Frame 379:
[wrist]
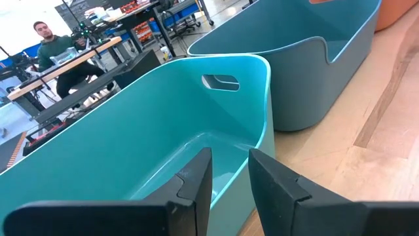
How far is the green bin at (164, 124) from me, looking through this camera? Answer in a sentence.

I'd estimate 301 mm.

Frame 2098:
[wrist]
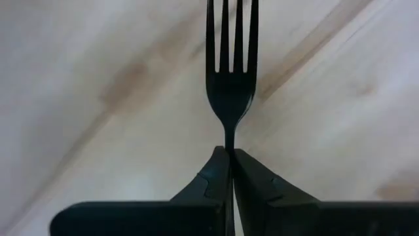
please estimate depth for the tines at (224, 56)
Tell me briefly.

Roughly 100 mm from the viewpoint.

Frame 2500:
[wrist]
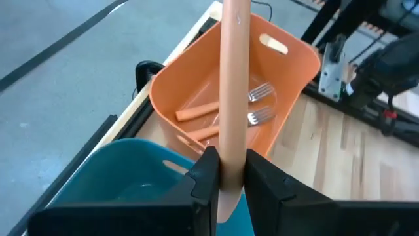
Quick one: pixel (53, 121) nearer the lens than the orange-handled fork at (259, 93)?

no

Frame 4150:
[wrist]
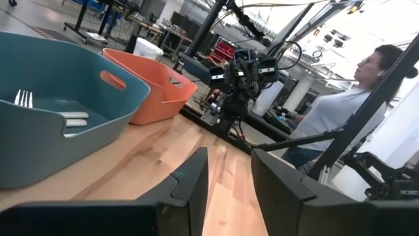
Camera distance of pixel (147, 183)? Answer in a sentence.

The depth is 357 mm.

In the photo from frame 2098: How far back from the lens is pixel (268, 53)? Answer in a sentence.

The camera is 113 mm from pixel (268, 53).

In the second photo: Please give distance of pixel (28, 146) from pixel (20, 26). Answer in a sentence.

The distance is about 68 mm.

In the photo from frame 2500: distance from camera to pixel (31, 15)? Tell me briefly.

Approximately 1495 mm.

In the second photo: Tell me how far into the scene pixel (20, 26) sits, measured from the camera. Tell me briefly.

Estimated at 112 mm.

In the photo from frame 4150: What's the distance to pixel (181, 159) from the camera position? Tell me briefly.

Roughly 485 mm.

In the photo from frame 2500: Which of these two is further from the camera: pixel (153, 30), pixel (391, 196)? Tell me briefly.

Pixel (153, 30), by depth.

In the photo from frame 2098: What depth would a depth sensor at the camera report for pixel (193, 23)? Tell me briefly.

Looks like 110 mm.

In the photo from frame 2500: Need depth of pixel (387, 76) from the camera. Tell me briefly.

Somewhere near 376 mm.

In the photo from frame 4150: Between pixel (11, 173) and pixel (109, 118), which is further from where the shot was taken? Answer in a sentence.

Pixel (109, 118) is deeper.

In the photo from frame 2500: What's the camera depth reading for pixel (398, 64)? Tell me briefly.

Roughly 359 mm.

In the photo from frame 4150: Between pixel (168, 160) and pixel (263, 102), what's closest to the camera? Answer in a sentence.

Pixel (168, 160) is the nearer one.

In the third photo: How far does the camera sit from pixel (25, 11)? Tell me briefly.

1500 mm from the camera.

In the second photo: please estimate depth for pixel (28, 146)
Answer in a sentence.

I'd estimate 126 mm.

